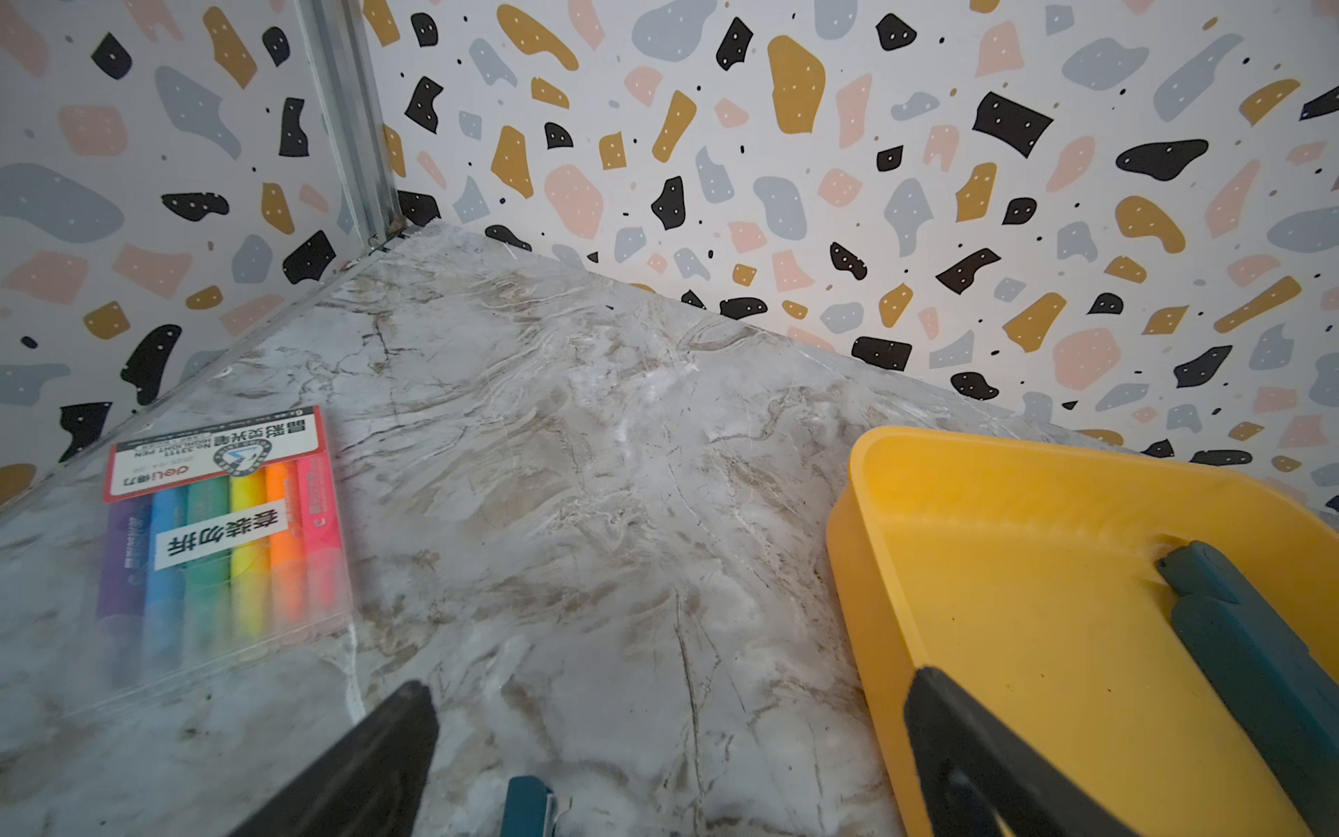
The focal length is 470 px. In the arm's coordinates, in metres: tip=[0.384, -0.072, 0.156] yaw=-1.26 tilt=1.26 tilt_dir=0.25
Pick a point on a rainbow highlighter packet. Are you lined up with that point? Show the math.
Rainbow highlighter packet: at (220, 579)
Going straight down, the gripper lands at: (590, 823)
Gap right in the picture ≈ -0.178 m
Gap up in the picture ≈ 0.076 m
Picture right, in the arm's axes = (cos(yaw), sin(yaw)) = (cos(-1.26), sin(-1.26)) = (0.306, -0.952)
Picture up, in the arm's axes = (-sin(yaw), cos(yaw)) = (0.952, 0.306)
Move = gap right · picture right + gap up · picture up = -0.178 · (0.306, -0.952) + 0.076 · (0.952, 0.306) = (0.018, 0.193) m
Target = tip + move = (0.384, -0.072) + (0.018, 0.193) = (0.402, 0.121) m
Length of the move = √(0.018² + 0.193²) = 0.194 m
Lined up (within 0.02 m)? 0.194 ≥ 0.02, so no
